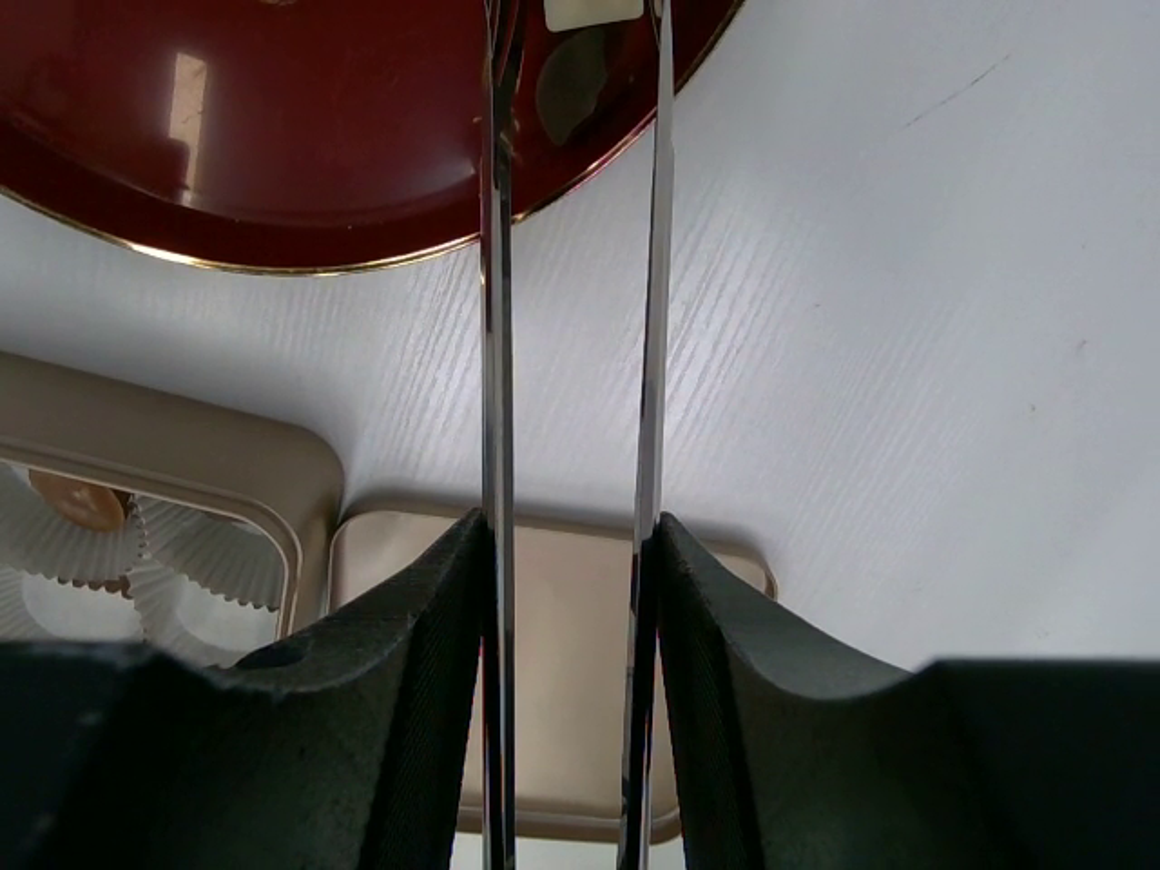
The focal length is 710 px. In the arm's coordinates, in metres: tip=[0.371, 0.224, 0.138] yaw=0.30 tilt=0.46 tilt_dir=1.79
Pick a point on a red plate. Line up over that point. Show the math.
Red plate: pixel (231, 135)
Spot straight below the gripper: (561, 352)
Offset right in the image ≈ -0.102 m
Offset up in the image ≈ 0.072 m
Image right, in the arm's axes = (cos(yaw), sin(yaw)) = (cos(0.30), sin(0.30)) = (0.955, 0.296)
Image up, in the arm's axes = (-sin(yaw), cos(yaw)) = (-0.296, 0.955)
Move = offset right × image right + offset up × image up = -0.102 × (0.955, 0.296) + 0.072 × (-0.296, 0.955) = (-0.119, 0.039) m
New position = tip + move = (0.371, 0.224) + (-0.119, 0.039) = (0.252, 0.263) m
Length of the move = √((-0.119)² + 0.039²) = 0.125 m
Lined up already (within 0.02 m)? 0.125 ≥ 0.02, so no
